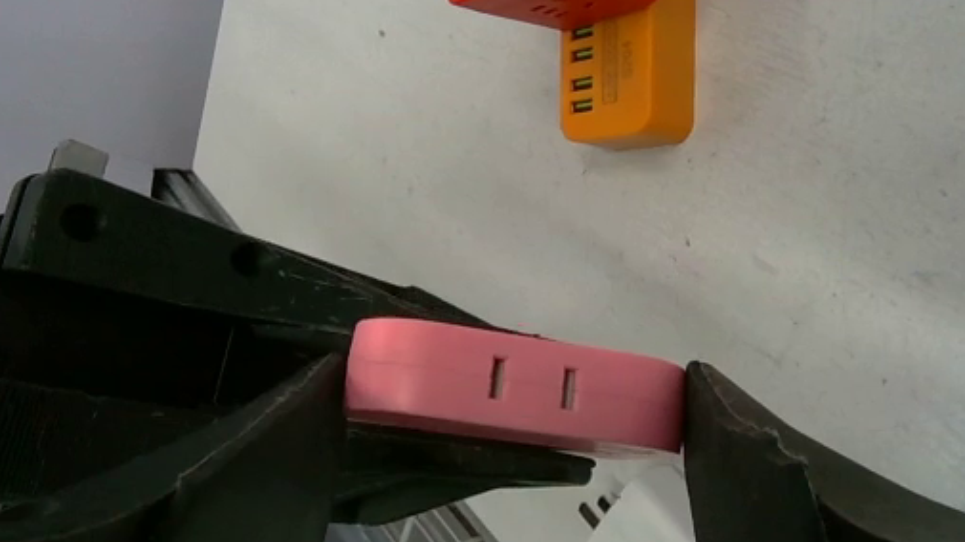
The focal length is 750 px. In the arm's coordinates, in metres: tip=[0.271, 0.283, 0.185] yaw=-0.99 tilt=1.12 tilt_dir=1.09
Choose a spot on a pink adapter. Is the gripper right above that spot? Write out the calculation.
Pink adapter: at (436, 376)
Going straight down, the gripper lands at: (517, 374)
Error right in the image: about 0.007 m, after correcting for the viewing angle (in raw pixels, the point is left of the landing spot)
Error up in the image: about 0.001 m
Image right, in the arm's axes = (cos(yaw), sin(yaw)) = (cos(-0.99), sin(-0.99)) = (0.549, -0.836)
Image up, in the arm's axes = (-sin(yaw), cos(yaw)) = (0.836, 0.549)
Move = error right * image right + error up * image up = 0.007 * (0.549, -0.836) + 0.001 * (0.836, 0.549) = (0.005, -0.005) m
Goal = tip + move = (0.271, 0.283) + (0.005, -0.005) = (0.276, 0.278) m
Length of the move = sqrt(0.005^2 + (-0.005)^2) = 0.007 m
Lined up (within 0.02 m)? 0.007 < 0.02, so yes
